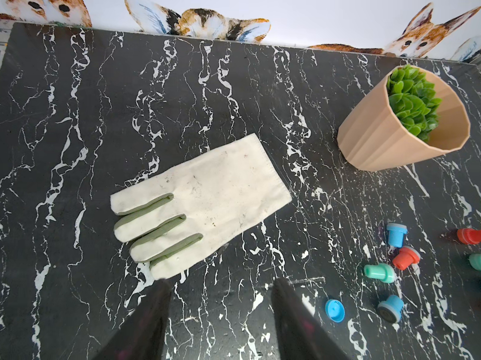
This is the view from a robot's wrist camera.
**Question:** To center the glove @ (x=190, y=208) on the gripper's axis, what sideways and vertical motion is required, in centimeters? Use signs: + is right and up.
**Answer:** (-4.8, -8.7)

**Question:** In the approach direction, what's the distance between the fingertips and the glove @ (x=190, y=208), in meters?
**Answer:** 0.184

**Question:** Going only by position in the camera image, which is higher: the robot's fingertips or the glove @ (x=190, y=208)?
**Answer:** the glove @ (x=190, y=208)

